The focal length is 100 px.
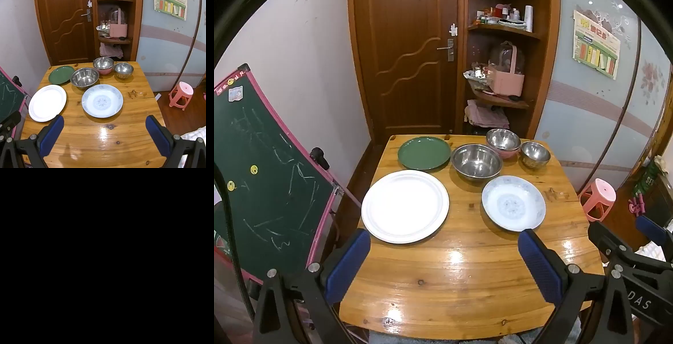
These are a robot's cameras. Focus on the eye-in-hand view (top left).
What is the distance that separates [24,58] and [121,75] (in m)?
1.187

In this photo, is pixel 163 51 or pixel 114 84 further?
pixel 163 51

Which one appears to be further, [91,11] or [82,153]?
[91,11]

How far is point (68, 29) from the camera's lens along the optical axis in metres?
1.253

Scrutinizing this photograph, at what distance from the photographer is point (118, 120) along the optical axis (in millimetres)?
380

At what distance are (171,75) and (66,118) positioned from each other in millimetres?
1311

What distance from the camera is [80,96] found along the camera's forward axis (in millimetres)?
476

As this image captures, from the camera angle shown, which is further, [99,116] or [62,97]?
[62,97]

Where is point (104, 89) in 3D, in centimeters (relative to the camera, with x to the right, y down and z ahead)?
(0.9, 2.4, 48.1)

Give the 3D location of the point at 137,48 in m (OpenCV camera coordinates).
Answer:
(0.313, -0.327, 0.840)

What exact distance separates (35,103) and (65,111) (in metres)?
0.197

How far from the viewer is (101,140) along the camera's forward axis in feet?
1.057

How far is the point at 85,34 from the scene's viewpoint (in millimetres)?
1341

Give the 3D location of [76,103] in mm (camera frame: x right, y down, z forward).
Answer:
(-124, 91, 444)

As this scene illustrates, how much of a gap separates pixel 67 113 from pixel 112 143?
230mm

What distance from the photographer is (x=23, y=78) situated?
91.5 centimetres

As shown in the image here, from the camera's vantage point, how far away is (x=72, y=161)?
25.9 cm

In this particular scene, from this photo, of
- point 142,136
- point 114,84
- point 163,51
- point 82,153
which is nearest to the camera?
point 82,153

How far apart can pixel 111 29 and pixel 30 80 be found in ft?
3.854

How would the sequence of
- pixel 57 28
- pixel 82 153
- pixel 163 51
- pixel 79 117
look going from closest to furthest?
pixel 82 153 → pixel 79 117 → pixel 163 51 → pixel 57 28

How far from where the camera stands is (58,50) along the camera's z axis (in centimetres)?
148.9

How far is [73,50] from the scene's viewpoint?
1.515m

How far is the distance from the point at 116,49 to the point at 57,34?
939 millimetres
